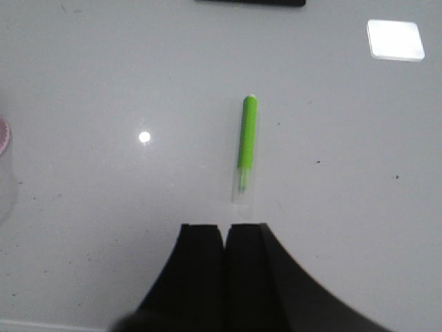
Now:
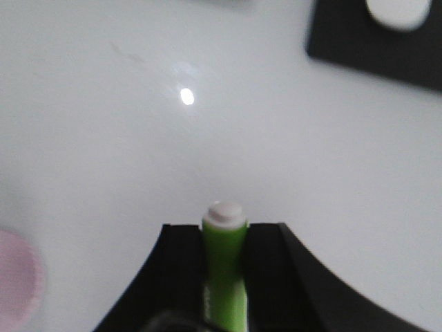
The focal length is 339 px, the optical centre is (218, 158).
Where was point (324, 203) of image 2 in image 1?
[206, 64]
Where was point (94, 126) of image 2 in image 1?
[41, 45]
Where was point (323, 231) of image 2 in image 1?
[206, 79]
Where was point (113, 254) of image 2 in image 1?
[64, 112]
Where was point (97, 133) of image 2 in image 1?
[44, 48]
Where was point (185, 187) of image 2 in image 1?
[110, 69]
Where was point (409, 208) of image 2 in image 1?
[260, 59]
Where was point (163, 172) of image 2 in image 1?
[94, 63]
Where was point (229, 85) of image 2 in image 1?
[135, 10]
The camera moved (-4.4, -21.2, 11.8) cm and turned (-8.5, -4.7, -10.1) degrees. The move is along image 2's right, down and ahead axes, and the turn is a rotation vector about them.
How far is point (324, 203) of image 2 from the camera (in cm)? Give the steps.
Match in image 1: (206, 64)
Lens distortion: small
With the camera's turn undone = (206, 64) rotated by (8.5, 4.7, 10.1) degrees = (256, 9)
Parallax in y = 9 − 203 = -194 px
Pixels from centre = 9 − 158 = -149 px
Depth = (focal length × move down − pixels from centre × move ahead) ÷ parallax = (339 × (-21.2) − (-149) × 11.8) ÷ (-194) = (-7186.8 − (-1758.2)) ÷ (-194) = -5428.6 ÷ (-194) = 28.0 cm
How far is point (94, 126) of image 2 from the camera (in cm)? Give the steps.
Match in image 1: (41, 45)
Lens distortion: small
With the camera's turn undone = (41, 45) rotated by (8.5, 4.7, 10.1) degrees = (92, -37)
Parallax in y = -37 − 126 = -163 px
Pixels from centre = -37 − 158 = -195 px
Depth = (focal length × move down − pixels from centre × move ahead) ÷ parallax = (339 × (-21.2) − (-195) × 11.8) ÷ (-163) = (-7186.8 − (-2301)) ÷ (-163) = -4885.8 ÷ (-163) = 30.0 cm
